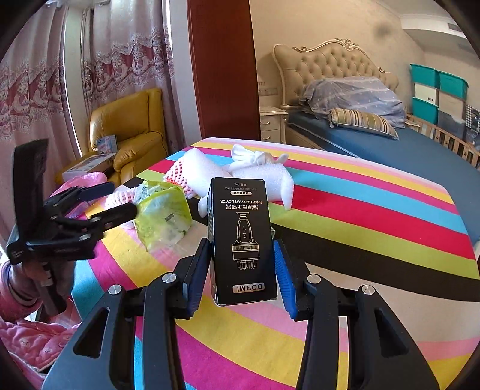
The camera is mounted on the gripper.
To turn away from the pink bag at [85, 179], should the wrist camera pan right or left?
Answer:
right
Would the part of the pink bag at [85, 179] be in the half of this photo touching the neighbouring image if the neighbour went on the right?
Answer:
no
